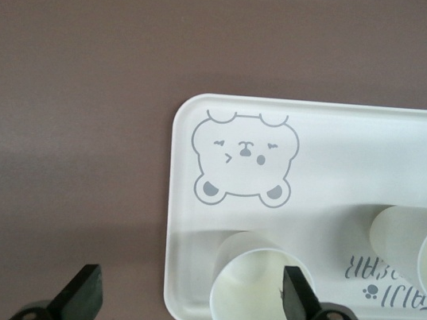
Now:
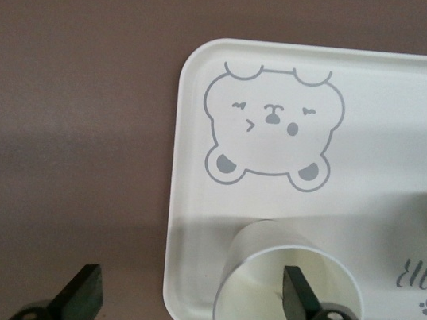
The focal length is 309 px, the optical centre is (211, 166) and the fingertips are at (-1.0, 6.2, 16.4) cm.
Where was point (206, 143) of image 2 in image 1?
[194, 173]
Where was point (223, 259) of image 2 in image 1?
[212, 265]
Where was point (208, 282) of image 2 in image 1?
[200, 284]
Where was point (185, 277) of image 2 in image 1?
[181, 281]
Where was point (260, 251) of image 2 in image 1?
[239, 255]
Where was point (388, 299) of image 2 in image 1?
[339, 288]
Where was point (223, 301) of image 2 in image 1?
[214, 297]
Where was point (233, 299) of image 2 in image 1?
[221, 296]
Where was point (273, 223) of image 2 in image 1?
[249, 234]
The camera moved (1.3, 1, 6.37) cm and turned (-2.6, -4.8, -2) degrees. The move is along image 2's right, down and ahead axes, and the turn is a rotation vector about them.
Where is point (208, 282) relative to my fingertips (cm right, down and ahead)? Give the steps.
Same point in image 1: (200, 284)
Lens distortion: small
Without the rotation = (200, 284) rotated by (2.6, 4.8, 2) degrees = (222, 268)
Shift in x = 222 - 208 = 14 px
Pixels from centre = 222 - 211 = 11 px
Depth = (focal length * move right - pixels from centre * move ahead) / shift = (309 * 1.3 - 11 * 6.37) / 14 = (401.7 - 70.07) / 14 = 331.63 / 14 = 23.7 cm
Right of the camera = (x - centre x) * depth / focal length = (208 - 211) * 23.7 / 309 = -0.2 cm
Down from the camera = (y - centre y) * depth / focal length = (282 - 166) * 23.7 / 309 = 8.9 cm
From the fingertips = (right, down, depth) - fingertips = (-0.2, 8.9, 23.7) - (-1.0, 6.2, 16.4) = (0.8, 2.7, 7.3) cm
If I closed now, would that point be between the fingertips? no
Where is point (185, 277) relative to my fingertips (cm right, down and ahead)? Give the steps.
Same point in image 1: (181, 281)
Lens distortion: small
Without the rotation = (181, 281) rotated by (2.6, 4.8, 2) degrees = (204, 264)
Shift in x = 204 - 185 = 19 px
Pixels from centre = 204 - 211 = -7 px
Depth = (focal length * move right - pixels from centre * move ahead) / shift = (309 * 1.3 - (-7) * 6.37) / 19 = (401.7 - (-44.59)) / 19 = 446.29 / 19 = 23.5 cm
Right of the camera = (x - centre x) * depth / focal length = (185 - 211) * 23.5 / 309 = -2.0 cm
Down from the camera = (y - centre y) * depth / focal length = (277 - 166) * 23.5 / 309 = 8.4 cm
From the fingertips = (right, down, depth) - fingertips = (-2.0, 8.4, 23.5) - (-1.0, 6.2, 16.4) = (-1.0, 2.2, 7.1) cm
If I closed now, would that point be between the fingertips? no
